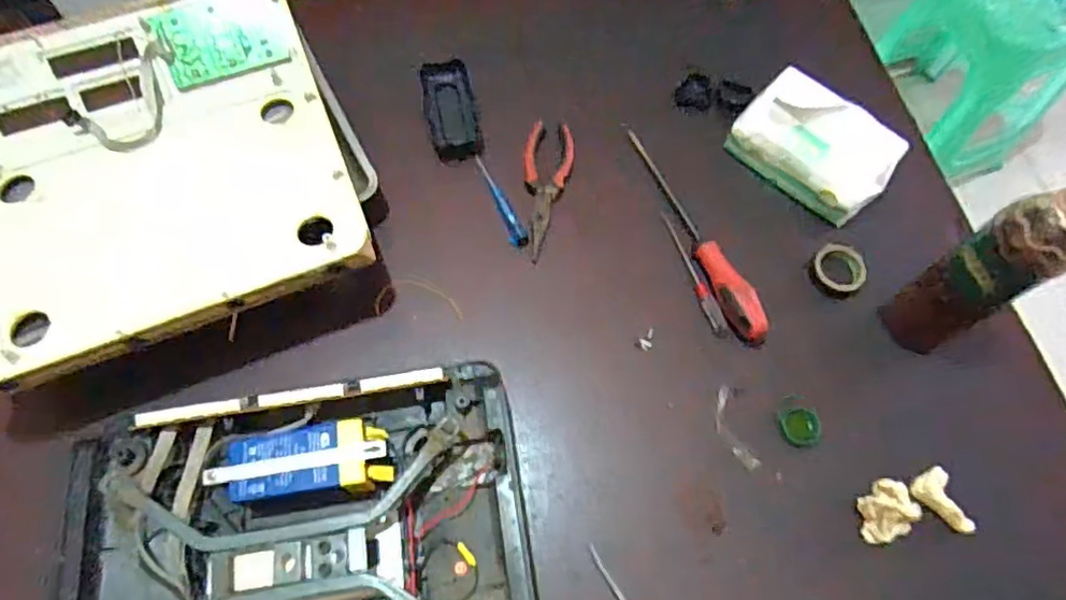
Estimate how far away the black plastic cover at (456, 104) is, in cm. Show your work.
Edge pixels: (441, 61), (461, 161)
Real size across the view: about 10.8 cm
Size in the image = sqrt((461 - 441)^2 + (161 - 61)^2) = 102 px
Focal length: about 650 px
Distance = focal length * real size / size in the image = 650 * 10.8 / 102 = 68.8 cm
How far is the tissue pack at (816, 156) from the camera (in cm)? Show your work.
Edge pixels: (752, 99), (883, 191)
Real size across the view: about 15.7 cm
Size in the image = sqrt((883 - 752)^2 + (191 - 99)^2) = 160 px
Distance = focal length * real size / size in the image = 650 * 15.7 / 160 = 63.8 cm
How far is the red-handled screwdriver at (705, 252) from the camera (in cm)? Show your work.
Edge pixels: (632, 130), (747, 343)
Real size across the view: about 23.4 cm
Size in the image = sqrt((747 - 632)^2 + (343 - 130)^2) = 242 px
Distance = focal length * real size / size in the image = 650 * 23.4 / 242 = 62.9 cm
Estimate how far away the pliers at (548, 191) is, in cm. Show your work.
Edge pixels: (543, 123), (533, 263)
Real size across the view: about 14.0 cm
Size in the image = sqrt((543 - 533)^2 + (263 - 123)^2) = 140 px
Distance = focal length * real size / size in the image = 650 * 14.0 / 140 = 65.0 cm
